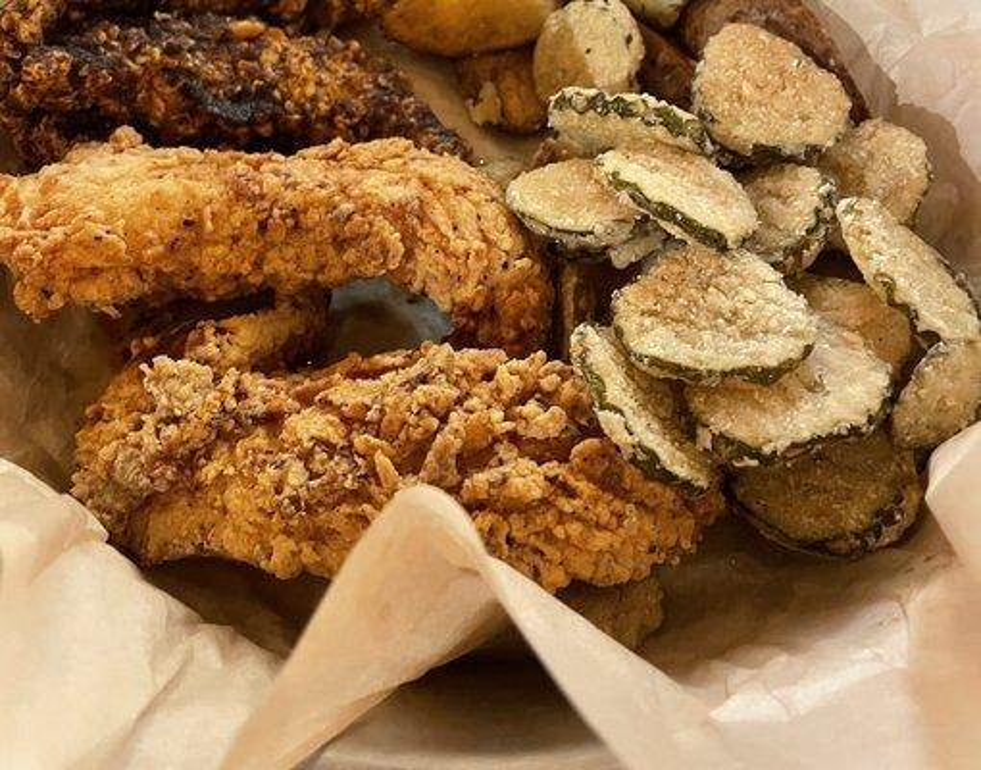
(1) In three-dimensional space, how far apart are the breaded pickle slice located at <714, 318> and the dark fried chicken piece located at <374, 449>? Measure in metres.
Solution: 0.074 m
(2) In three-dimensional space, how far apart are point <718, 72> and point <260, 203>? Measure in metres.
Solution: 0.105 m
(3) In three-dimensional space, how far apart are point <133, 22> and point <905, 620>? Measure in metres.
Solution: 0.217 m
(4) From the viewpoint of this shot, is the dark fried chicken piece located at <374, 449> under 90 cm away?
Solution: yes
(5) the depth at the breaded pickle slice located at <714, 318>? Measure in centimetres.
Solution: 39.5 cm
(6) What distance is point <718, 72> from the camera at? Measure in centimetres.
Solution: 42.9 cm
